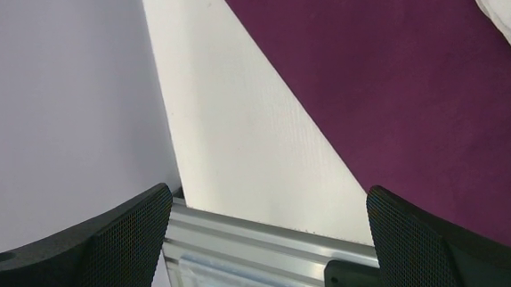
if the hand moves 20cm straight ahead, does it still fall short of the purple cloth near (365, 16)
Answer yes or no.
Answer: No
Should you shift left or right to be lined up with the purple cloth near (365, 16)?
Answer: Right
